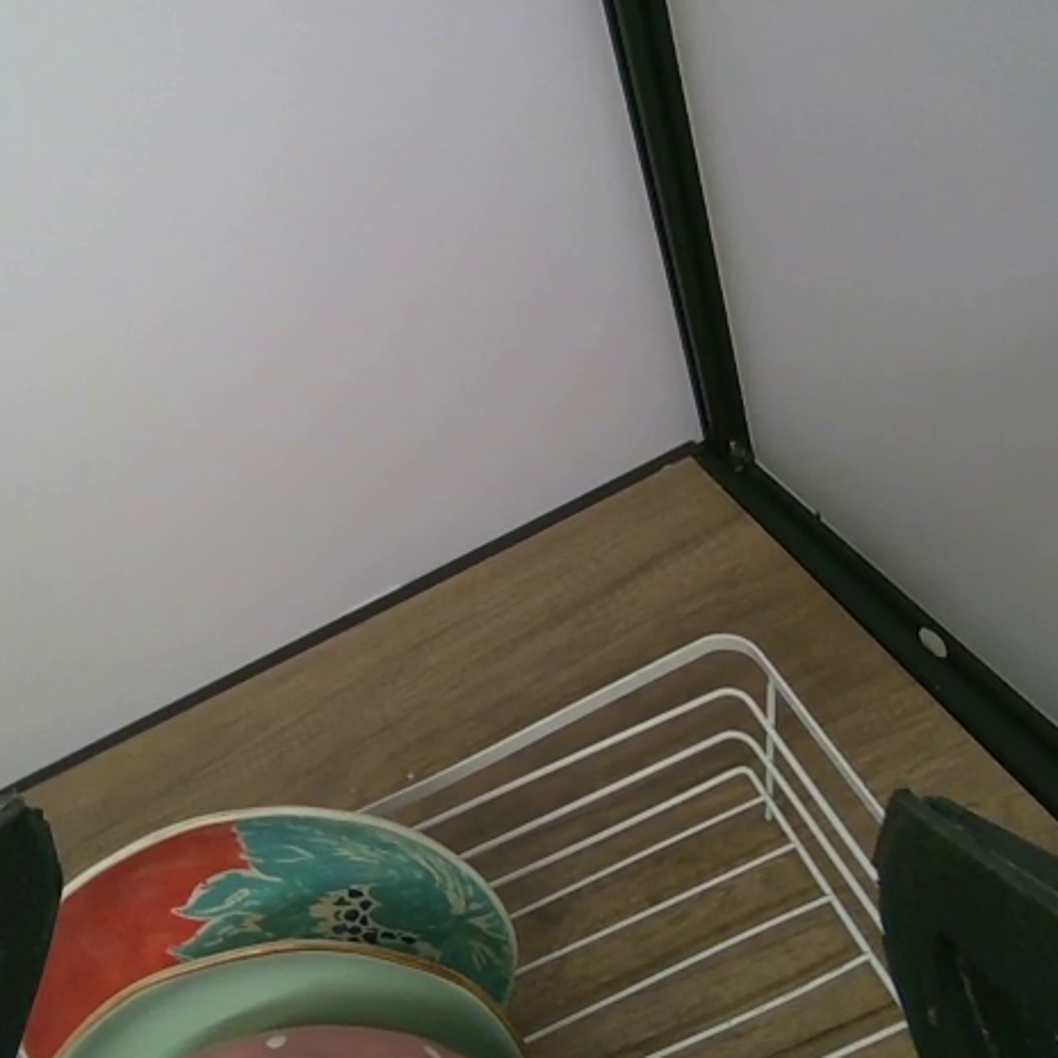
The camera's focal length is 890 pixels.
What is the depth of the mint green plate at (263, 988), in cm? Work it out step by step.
Actual size: about 14.5 cm
Edge pixels: (99, 1010), (498, 1010)
Apparent size = 498 - 99 = 399 px
Depth = focal length * actual size / apparent size = 890 * 14.5 / 399 = 32.3 cm
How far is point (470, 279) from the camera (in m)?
0.64
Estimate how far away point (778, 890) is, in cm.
45.0
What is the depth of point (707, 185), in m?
0.61
